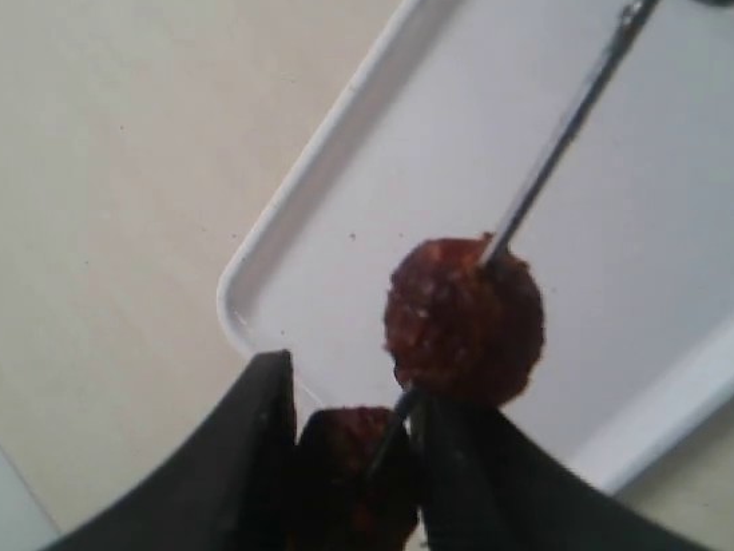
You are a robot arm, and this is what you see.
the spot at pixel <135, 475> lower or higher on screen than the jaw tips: lower
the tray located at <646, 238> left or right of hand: right
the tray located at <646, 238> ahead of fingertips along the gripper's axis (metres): 0.136
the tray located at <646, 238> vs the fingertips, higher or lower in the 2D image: higher
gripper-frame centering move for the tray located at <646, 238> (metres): 0.115 right; 0.023 down
